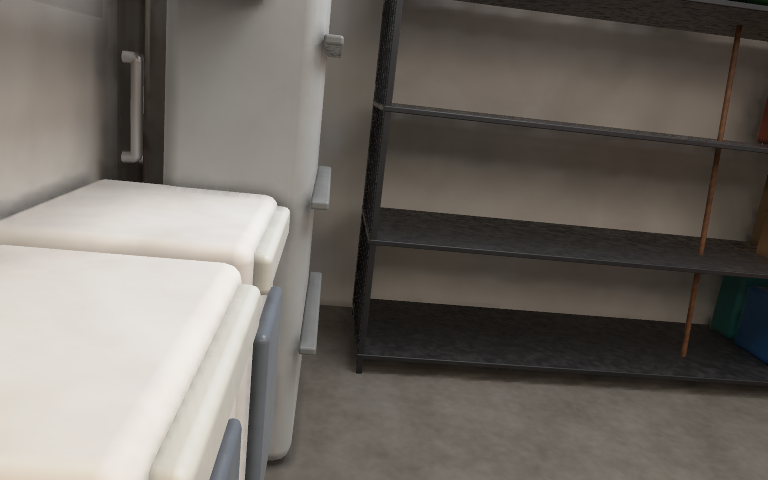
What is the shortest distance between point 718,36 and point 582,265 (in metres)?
1.557

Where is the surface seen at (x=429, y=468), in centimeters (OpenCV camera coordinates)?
(16.9, 85.0, 221.2)

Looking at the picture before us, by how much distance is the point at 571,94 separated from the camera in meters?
3.511

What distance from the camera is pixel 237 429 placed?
1082mm

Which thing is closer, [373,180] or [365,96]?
[373,180]

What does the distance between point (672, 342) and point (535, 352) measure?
0.962 meters

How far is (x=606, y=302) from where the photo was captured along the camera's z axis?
386.9cm

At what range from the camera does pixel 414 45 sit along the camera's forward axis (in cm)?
337.2

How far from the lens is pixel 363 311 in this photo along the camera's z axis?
2.798m

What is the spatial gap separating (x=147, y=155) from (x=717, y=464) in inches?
105.24

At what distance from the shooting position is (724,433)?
2710 mm

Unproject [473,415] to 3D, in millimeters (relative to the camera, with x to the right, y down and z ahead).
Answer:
(394, 773, 2619)

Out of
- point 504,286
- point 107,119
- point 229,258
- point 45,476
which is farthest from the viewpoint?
point 504,286

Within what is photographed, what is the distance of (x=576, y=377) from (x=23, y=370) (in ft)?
9.406

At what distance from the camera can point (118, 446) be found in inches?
22.68

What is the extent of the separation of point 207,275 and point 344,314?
2.561m

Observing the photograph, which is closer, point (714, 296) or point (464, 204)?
point (464, 204)

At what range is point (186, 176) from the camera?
1835mm

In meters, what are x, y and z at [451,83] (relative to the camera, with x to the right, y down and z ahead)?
(0.391, -0.906, 3.441)

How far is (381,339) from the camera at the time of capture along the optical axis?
3047mm

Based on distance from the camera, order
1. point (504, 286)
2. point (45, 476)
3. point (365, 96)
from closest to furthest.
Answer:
point (45, 476), point (365, 96), point (504, 286)

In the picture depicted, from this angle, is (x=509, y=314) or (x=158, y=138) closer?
(x=158, y=138)

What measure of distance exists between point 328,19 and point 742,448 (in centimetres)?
250.5
